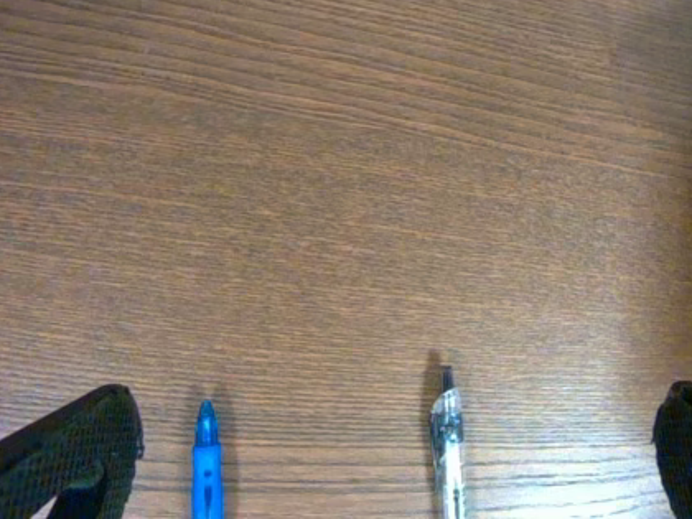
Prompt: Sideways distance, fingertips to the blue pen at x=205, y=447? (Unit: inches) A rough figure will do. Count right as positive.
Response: -3

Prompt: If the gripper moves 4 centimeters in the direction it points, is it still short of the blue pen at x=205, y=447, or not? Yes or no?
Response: Yes.

